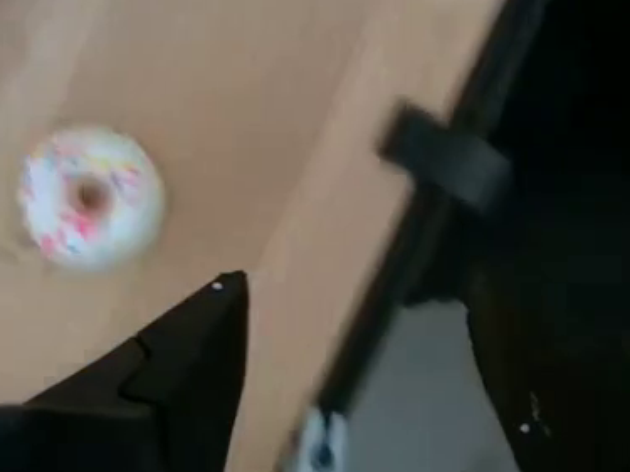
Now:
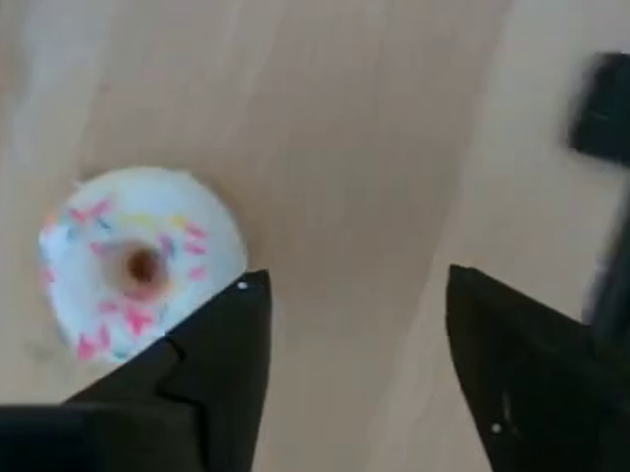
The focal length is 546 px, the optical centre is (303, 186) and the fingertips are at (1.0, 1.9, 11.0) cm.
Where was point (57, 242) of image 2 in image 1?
[40, 169]
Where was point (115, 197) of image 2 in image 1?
[82, 144]
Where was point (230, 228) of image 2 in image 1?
[156, 176]
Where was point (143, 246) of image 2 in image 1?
[98, 179]
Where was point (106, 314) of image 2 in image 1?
[64, 222]
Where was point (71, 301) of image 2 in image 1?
[41, 210]
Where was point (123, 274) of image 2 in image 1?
[79, 198]
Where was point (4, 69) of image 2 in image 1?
[8, 48]
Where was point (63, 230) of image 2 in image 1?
[45, 161]
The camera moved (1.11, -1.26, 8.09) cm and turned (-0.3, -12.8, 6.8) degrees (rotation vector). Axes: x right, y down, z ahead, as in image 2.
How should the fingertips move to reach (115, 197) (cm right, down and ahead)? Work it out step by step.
Match in image 1: (82, 144)
Lens distortion: small
Without the rotation = (82, 144) rotated by (0.3, 12.8, -6.8) degrees = (211, 162)
Shift in x = 211 - 115 = 96 px
Pixels from centre = 211 - 303 = -92 px
Depth = (focal length * move right - pixels from centre * move ahead) / shift = (546 * 1.11 - (-92) * 8.09) / 96 = (606.06 - (-744.28)) / 96 = 1350.34 / 96 = 14.1 cm
Right of the camera = (x - centre x) * depth / focal length = (115 - 303) * 14.1 / 546 = -4.9 cm
Down from the camera = (y - centre y) * depth / focal length = (197 - 186) * 14.1 / 546 = 0.3 cm
From the fingertips = (right, down, depth) - fingertips = (-4.9, 0.3, 14.1) - (1.0, 1.9, 11.0) = (-5.9, -1.6, 3.1) cm
Would the fingertips close on that exact spot? no
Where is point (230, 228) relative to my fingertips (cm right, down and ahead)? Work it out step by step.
Match in image 1: (156, 176)
Lens distortion: small
Without the rotation = (156, 176) rotated by (0.3, 12.8, -6.8) degrees = (281, 183)
Shift in x = 281 - 230 = 51 px
Pixels from centre = 281 - 303 = -22 px
Depth = (focal length * move right - pixels from centre * move ahead) / shift = (546 * 1.11 - (-22) * 8.09) / 51 = (606.06 - (-177.98)) / 51 = 784.04 / 51 = 15.4 cm
Right of the camera = (x - centre x) * depth / focal length = (230 - 303) * 15.4 / 546 = -2.1 cm
Down from the camera = (y - centre y) * depth / focal length = (228 - 186) * 15.4 / 546 = 1.2 cm
From the fingertips = (right, down, depth) - fingertips = (-2.1, 1.2, 15.4) - (1.0, 1.9, 11.0) = (-3.1, -0.7, 4.4) cm
Would the fingertips close on that exact spot? no
